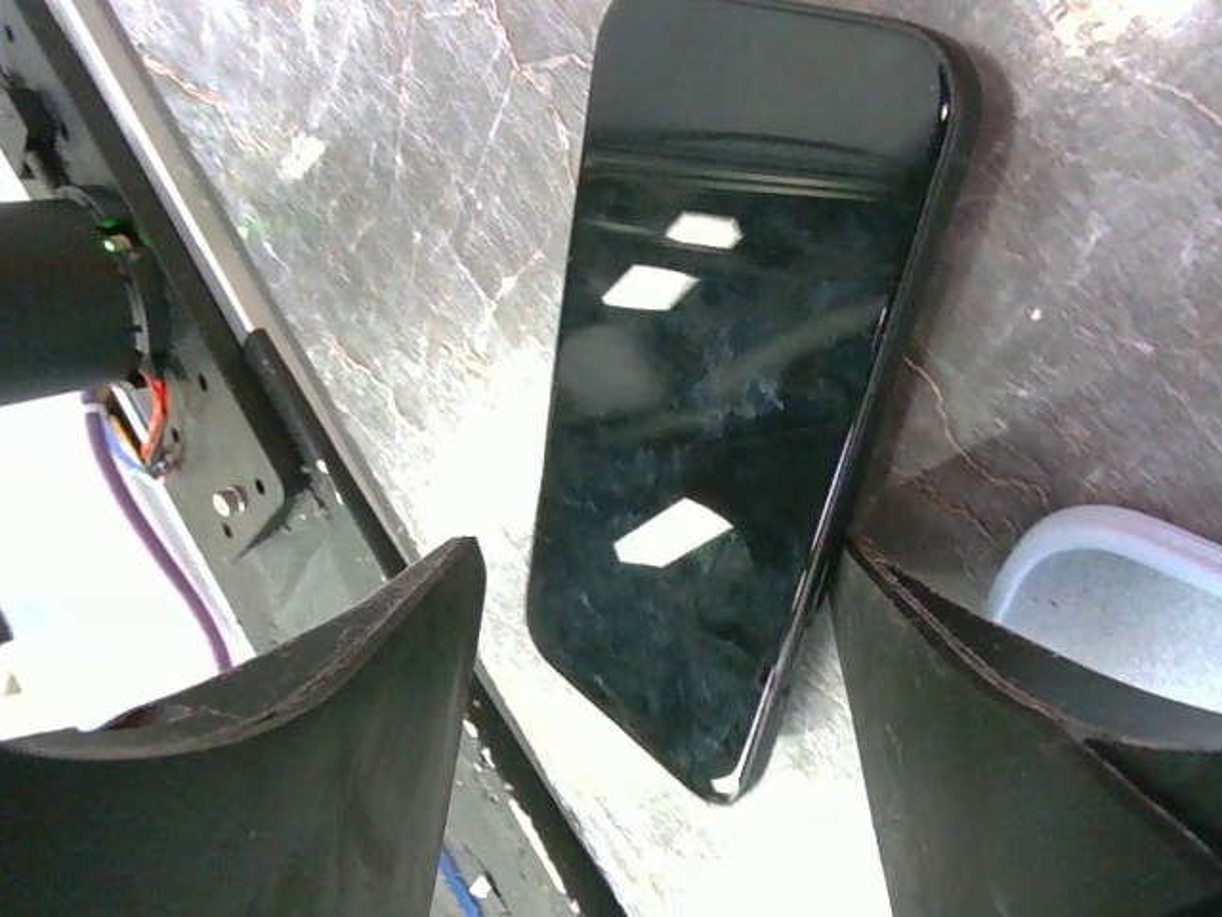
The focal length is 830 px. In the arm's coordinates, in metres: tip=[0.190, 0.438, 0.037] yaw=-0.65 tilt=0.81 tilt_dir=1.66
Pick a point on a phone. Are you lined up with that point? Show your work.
Phone: pixel (779, 115)
Where the gripper would land, going straight down: (690, 536)
Error right in the picture ≈ 0.017 m
Error up in the picture ≈ 0.074 m
Picture right, in the arm's axes = (cos(yaw), sin(yaw)) = (cos(-0.65), sin(-0.65)) = (0.796, -0.605)
Picture up, in the arm's axes = (-sin(yaw), cos(yaw)) = (0.605, 0.796)
Move = error right · picture right + error up · picture up = 0.017 · (0.796, -0.605) + 0.074 · (0.605, 0.796) = (0.058, 0.049) m
New position = tip + move = (0.190, 0.438) + (0.058, 0.049) = (0.248, 0.487) m
Distance to move = √(0.058² + 0.049²) = 0.076 m
Lined up (within 0.02 m)? 0.076 ≥ 0.02, so no
